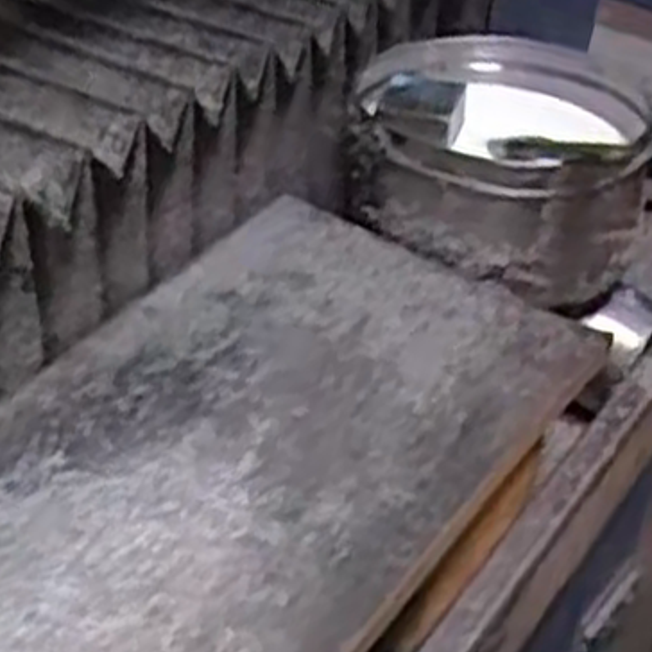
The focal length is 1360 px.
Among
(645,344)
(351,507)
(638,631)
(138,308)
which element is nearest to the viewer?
(351,507)

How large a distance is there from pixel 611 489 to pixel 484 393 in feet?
0.393

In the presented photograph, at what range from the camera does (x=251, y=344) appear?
60.4 cm

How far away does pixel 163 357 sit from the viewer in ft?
1.939

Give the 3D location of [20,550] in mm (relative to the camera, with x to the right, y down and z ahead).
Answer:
(-110, 81, 499)

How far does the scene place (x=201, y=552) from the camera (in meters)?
0.508

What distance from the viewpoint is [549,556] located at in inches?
23.79

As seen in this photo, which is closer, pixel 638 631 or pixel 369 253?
pixel 369 253

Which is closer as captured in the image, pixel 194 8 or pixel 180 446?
pixel 180 446

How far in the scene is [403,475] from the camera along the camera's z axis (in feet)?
1.780

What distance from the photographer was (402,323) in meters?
0.628

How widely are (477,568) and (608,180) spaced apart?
18.9 centimetres

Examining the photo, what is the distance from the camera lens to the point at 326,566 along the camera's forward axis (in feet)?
1.658

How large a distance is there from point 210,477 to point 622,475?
9.46 inches

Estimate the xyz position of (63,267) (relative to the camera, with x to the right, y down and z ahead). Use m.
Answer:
(-0.111, -0.025, 0.581)

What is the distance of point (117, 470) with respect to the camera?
0.537 metres

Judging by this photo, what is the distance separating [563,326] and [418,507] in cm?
14.1

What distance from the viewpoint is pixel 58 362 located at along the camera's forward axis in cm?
59.2

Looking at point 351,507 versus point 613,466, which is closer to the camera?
point 351,507

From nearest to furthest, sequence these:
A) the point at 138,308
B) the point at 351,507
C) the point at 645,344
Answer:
the point at 351,507 < the point at 138,308 < the point at 645,344

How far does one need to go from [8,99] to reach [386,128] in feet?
0.581

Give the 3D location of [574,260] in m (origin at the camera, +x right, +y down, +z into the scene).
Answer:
(0.121, -0.032, 0.658)

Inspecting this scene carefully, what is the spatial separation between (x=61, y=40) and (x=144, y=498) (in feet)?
0.735
